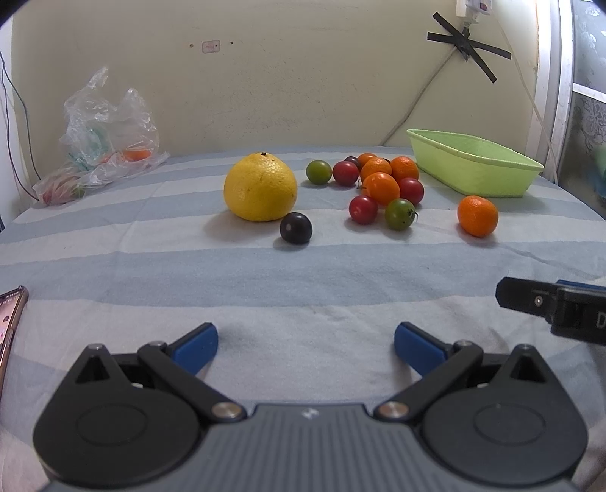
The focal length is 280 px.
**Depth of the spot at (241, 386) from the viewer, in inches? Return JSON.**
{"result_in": 4.9}

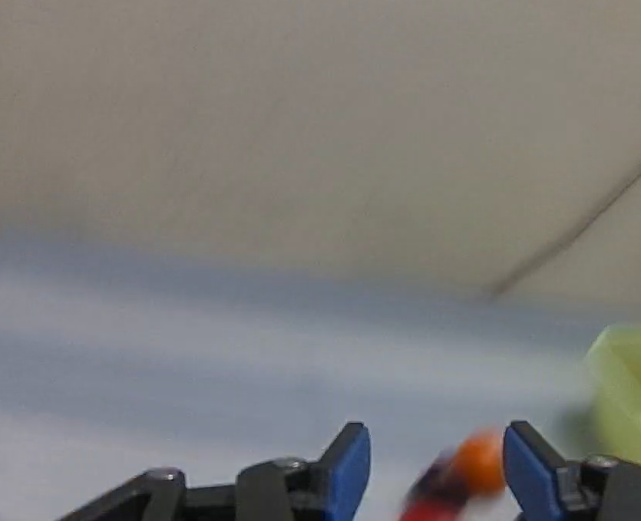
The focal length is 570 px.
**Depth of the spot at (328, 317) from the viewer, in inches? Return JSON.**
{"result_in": 14.4}

